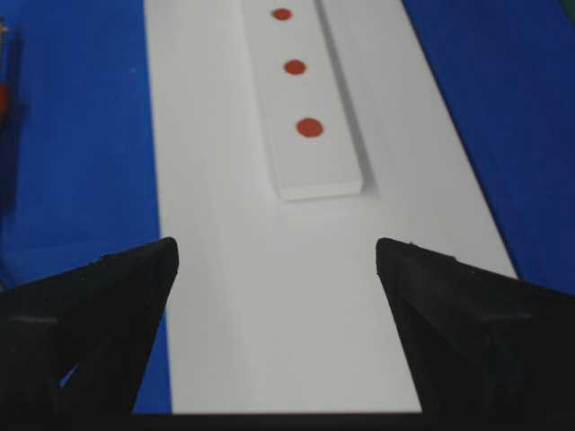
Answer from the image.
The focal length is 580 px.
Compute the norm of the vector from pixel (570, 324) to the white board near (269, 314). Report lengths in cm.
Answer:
Just about 27.2 cm.
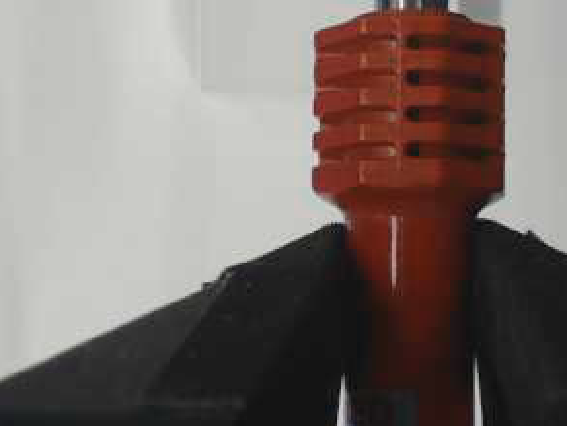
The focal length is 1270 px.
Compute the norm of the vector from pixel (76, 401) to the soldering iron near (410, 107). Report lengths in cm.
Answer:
Just about 7.4 cm.
